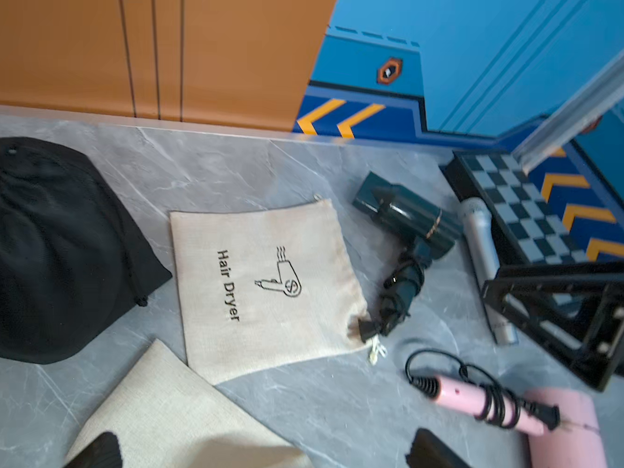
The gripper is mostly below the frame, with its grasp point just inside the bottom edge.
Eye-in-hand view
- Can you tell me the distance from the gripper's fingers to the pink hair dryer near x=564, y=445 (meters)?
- Distance is 0.444 meters.
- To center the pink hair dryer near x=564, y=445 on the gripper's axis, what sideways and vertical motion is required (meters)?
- In the gripper's own frame, pointing the fingers straight at the pink hair dryer near x=564, y=445 calls for a shift of 0.336 meters right and 0.237 meters down.
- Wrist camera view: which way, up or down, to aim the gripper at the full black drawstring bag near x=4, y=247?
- In the picture, up.
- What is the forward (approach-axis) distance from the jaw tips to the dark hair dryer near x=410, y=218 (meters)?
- Estimated 0.381 meters.
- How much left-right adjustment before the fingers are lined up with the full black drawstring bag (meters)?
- 0.151 meters left to line up with the full black drawstring bag.
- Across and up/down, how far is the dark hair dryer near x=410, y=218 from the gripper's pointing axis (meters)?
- Aligning the claw with the dark hair dryer near x=410, y=218 in the tool frame takes 0.211 meters right and 0.057 meters down.
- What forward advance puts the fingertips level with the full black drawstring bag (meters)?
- I'd say 0.104 meters.
